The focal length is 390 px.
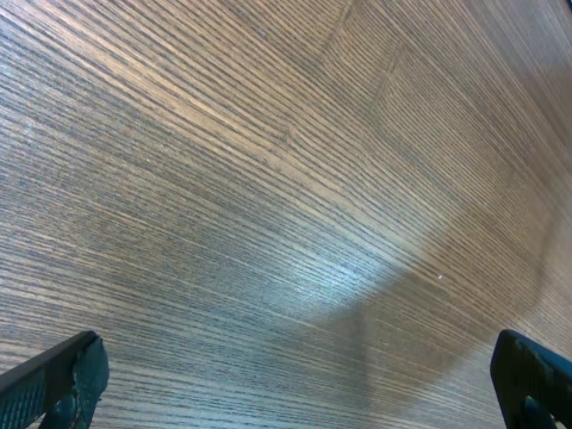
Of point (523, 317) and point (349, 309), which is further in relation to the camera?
point (523, 317)

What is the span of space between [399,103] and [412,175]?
0.129 ft

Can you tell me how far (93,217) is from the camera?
131 millimetres

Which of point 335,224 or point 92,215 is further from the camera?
point 335,224

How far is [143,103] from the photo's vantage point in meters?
0.135

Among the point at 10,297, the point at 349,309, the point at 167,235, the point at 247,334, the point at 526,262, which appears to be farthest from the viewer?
the point at 526,262

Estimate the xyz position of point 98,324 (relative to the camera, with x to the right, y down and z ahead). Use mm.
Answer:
(-64, 38, 135)

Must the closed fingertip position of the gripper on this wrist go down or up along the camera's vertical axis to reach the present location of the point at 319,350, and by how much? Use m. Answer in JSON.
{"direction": "down", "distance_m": 0.032}

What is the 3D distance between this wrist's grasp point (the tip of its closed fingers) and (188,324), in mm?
70

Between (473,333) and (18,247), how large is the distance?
0.259m

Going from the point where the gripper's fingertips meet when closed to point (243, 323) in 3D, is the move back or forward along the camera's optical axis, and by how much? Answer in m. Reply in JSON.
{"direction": "forward", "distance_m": 0.069}

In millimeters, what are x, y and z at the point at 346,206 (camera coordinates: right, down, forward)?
(29, -4, 187)

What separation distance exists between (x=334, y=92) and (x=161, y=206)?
0.092 metres

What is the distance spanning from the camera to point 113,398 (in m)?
0.140

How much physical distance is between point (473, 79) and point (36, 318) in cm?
24.7

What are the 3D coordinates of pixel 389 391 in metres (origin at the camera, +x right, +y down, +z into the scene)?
(0.059, 0.101, 0.217)

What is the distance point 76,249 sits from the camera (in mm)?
129

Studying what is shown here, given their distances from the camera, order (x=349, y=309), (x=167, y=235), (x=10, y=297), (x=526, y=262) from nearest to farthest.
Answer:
(x=10, y=297), (x=167, y=235), (x=349, y=309), (x=526, y=262)

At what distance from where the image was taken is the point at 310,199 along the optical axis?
17.5 centimetres

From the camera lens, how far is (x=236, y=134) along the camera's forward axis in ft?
0.505

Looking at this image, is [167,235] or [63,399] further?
[167,235]

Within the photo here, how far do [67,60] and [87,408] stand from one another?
0.331ft

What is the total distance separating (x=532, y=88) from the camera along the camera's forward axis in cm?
26.4

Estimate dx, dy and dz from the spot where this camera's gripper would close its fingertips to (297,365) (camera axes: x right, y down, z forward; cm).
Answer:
(0.3, 3.7, 8.6)

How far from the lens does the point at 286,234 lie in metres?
0.171

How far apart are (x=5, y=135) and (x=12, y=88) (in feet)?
0.045

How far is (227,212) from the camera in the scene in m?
0.155
